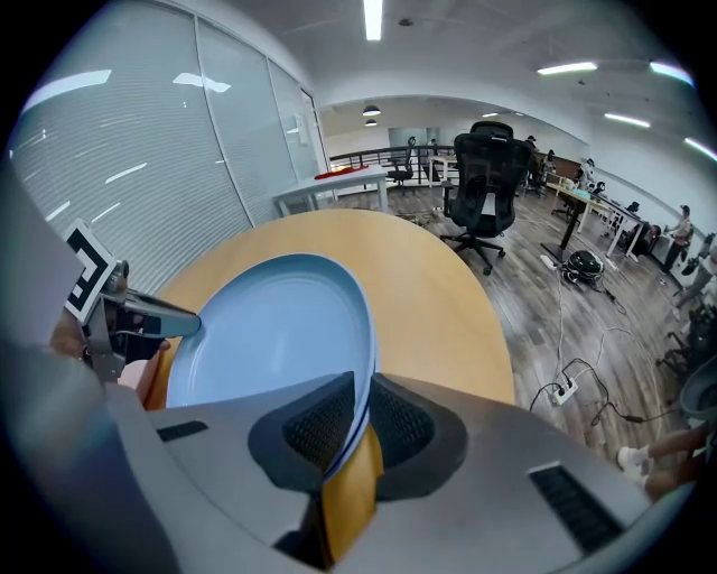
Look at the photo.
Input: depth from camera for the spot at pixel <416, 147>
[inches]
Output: 126.2 in
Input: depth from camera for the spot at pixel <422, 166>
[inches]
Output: 143.1 in
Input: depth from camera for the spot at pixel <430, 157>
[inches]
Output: 119.6 in
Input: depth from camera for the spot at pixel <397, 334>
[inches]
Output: 7.2 in
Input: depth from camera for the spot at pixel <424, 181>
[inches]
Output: 147.9 in
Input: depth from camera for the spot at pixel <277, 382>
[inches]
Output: 5.5 in
